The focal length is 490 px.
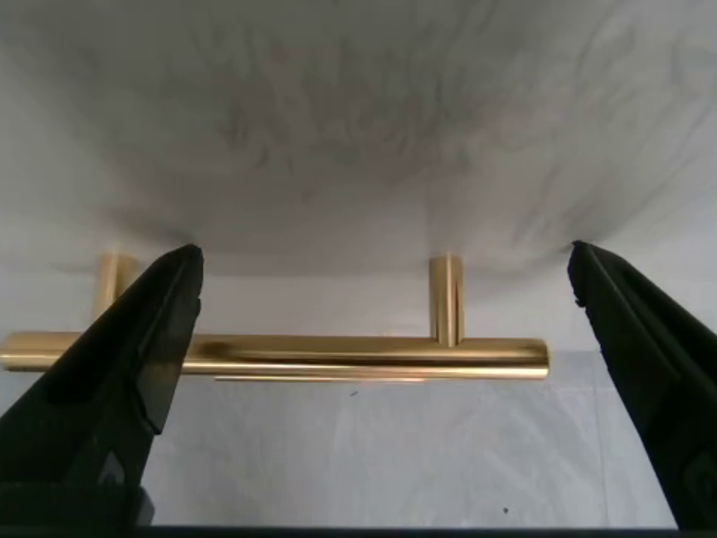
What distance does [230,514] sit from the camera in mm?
523

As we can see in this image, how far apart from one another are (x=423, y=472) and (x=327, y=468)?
10.6 centimetres

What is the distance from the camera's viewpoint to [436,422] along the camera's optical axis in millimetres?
548

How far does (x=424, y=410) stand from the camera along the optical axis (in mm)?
550

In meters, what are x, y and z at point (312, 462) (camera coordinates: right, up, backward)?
(-0.051, -0.214, -0.536)

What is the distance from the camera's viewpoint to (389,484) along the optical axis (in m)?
0.534

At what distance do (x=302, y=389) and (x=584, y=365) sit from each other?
0.324 metres

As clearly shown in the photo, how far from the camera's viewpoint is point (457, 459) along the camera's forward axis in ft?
1.774

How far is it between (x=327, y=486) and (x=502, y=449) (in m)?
0.199

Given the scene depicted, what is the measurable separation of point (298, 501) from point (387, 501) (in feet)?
0.322

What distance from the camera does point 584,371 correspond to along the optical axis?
0.560 meters

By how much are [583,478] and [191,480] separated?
1.419 ft

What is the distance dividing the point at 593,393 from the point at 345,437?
0.287 meters

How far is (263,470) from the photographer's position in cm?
53.3

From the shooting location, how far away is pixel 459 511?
532 mm

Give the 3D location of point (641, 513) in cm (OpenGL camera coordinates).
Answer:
(31.2, -27.0, -53.5)

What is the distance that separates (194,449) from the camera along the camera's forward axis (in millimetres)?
535

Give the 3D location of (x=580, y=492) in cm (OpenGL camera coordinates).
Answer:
(24.5, -24.8, -53.7)
